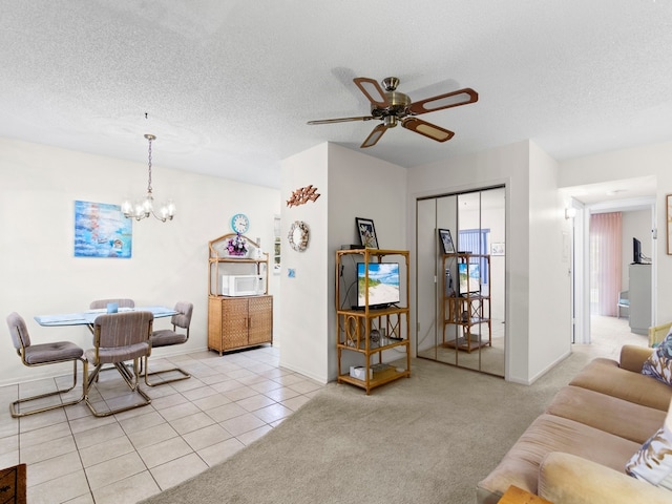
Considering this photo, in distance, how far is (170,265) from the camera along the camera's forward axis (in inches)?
195

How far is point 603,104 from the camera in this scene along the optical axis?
2.89 metres

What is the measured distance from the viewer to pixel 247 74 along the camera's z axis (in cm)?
245

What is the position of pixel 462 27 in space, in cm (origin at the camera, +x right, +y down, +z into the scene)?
(71, -125, 196)

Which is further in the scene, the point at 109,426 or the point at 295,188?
the point at 295,188

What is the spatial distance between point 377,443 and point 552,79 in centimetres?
292

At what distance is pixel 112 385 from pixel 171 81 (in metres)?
3.13

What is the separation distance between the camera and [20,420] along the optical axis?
288 cm

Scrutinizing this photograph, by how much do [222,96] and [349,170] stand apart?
1.72 meters

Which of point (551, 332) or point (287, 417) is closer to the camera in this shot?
point (287, 417)

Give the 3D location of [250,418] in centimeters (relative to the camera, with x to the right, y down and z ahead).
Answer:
(-72, 140, 295)

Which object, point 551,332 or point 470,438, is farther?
point 551,332

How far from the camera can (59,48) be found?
7.13ft

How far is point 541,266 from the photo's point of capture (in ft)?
13.1

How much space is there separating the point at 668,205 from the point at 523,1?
333 cm

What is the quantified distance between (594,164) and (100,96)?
5.23 m

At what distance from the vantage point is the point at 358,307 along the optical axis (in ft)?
12.3

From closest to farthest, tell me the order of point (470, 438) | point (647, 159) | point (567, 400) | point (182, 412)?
point (567, 400), point (470, 438), point (182, 412), point (647, 159)

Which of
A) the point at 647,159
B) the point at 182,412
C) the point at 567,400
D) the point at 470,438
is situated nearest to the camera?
the point at 567,400

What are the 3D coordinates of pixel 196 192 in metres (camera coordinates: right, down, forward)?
(-2.08, -0.89, 5.23)

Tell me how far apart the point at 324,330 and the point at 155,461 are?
1.95 metres

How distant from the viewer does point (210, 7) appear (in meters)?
1.82

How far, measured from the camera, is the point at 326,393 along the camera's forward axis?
3.51m
